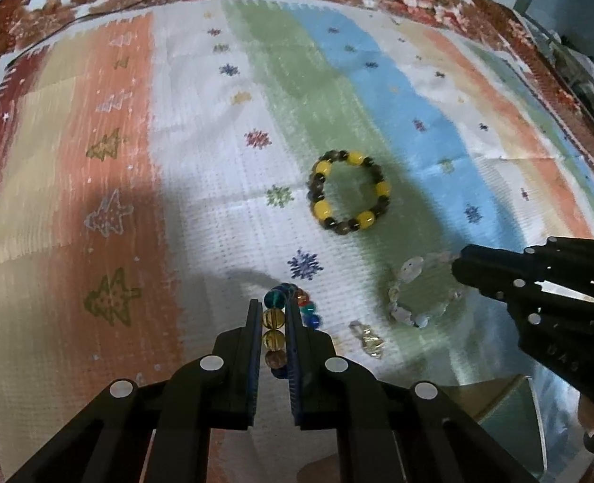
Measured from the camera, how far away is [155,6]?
33.3cm

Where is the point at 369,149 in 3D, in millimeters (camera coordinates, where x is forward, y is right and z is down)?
(264, 71, -87)

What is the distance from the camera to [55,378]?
4.86 inches

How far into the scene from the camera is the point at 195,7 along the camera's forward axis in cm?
34.3

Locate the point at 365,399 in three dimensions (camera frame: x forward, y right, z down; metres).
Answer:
(0.065, 0.018, 0.040)

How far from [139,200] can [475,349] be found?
294mm

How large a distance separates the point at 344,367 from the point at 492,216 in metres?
0.282

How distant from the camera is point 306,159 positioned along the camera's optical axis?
0.795 ft

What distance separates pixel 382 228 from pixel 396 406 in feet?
0.571

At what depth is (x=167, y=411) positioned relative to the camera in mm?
57

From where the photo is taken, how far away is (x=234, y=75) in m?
0.274

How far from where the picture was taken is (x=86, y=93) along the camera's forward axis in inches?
8.97

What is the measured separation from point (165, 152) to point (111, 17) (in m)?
0.382

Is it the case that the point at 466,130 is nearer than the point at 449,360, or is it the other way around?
the point at 449,360

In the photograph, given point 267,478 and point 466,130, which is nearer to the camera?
point 267,478

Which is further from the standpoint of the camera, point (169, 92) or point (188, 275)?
point (169, 92)

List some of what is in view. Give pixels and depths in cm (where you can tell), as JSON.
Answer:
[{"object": "cloth ahead", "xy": [349, 198], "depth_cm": 23.4}, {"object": "box", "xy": [500, 404]}, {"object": "multicoloured glass-bead bracelet", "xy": [274, 319]}]

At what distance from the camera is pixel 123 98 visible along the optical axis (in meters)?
0.232
